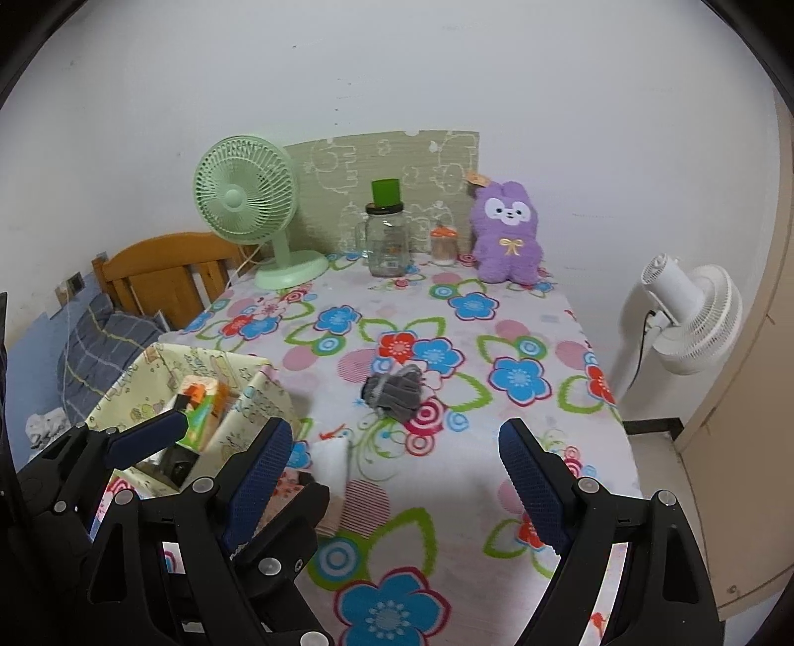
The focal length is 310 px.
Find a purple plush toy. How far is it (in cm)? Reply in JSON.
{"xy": [506, 234], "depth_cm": 52.0}
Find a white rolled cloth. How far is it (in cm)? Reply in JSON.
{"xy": [330, 460], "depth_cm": 26.0}
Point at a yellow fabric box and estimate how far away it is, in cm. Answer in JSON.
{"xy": [258, 393], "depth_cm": 23.9}
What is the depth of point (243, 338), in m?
0.466
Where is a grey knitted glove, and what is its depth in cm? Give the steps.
Pixel: (395, 390)
Edge pixels: (371, 374), (422, 400)
Span in the image = √((422 − 371)² + (400 − 374)²) = 57 px
True span ≈ 6.0 cm
Distance = focal length × true span ÷ span in the image = 310 × 6.0 ÷ 57 = 32.6 cm
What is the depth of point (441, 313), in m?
0.479
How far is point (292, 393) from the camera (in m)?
0.361
